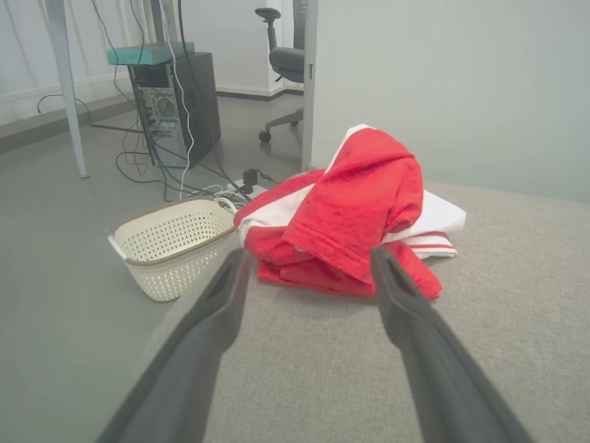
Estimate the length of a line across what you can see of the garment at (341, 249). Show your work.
True span ≈ 15.4 cm
Edge pixels: (291, 286), (425, 190)
Span in the image = √((425 − 291)² + (286 − 190)²) = 165 px
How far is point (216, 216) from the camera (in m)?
0.94
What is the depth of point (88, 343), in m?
0.79
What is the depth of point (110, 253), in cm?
106.3
